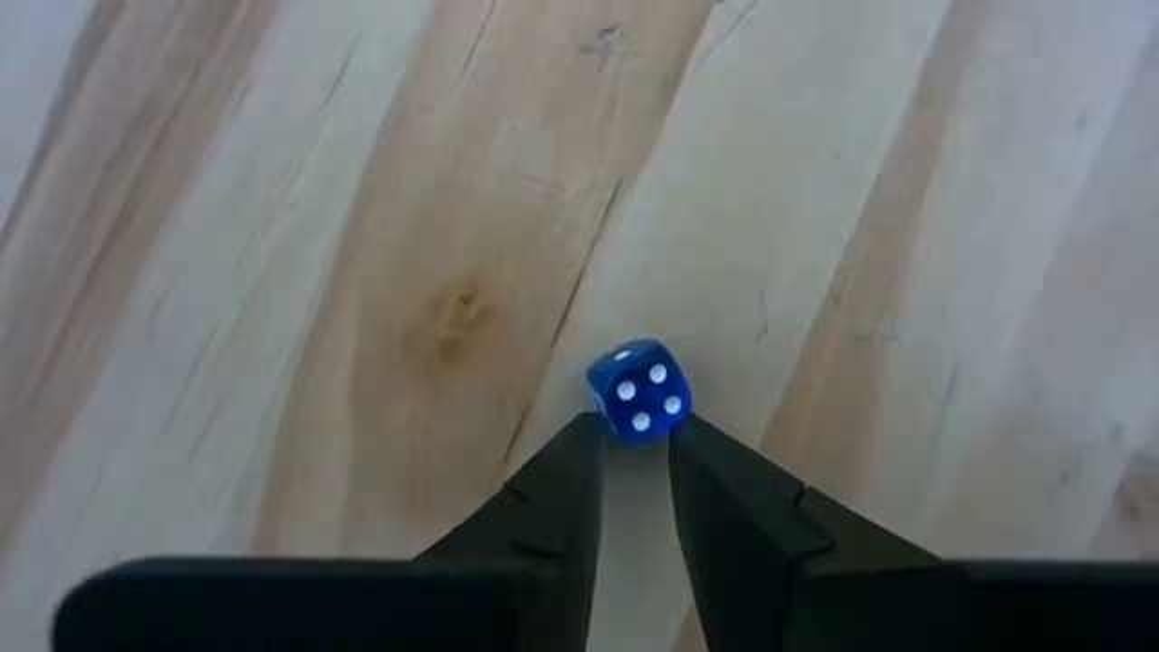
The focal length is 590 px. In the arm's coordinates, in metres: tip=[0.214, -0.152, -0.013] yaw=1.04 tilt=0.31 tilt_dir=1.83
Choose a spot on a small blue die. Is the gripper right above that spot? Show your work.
Small blue die: pixel (638, 383)
Where the gripper would land: (638, 433)
Error right in the image ≈ -0.003 m
Error up in the image ≈ 0.012 m
Image right, in the arm's axes = (cos(yaw), sin(yaw)) = (cos(1.04), sin(1.04)) = (0.506, 0.862)
Image up, in the arm's axes = (-sin(yaw), cos(yaw)) = (-0.862, 0.506)
Move = error right × image right + error up × image up = -0.003 × (0.506, 0.862) + 0.012 × (-0.862, 0.506) = (-0.012, 0.003) m
Goal = tip + move = (0.214, -0.152) + (-0.012, 0.003) = (0.202, -0.149) m
Length of the move = √((-0.012)² + 0.003²) = 0.012 m
Lined up (within 0.02 m)? 0.012 < 0.02, so yes
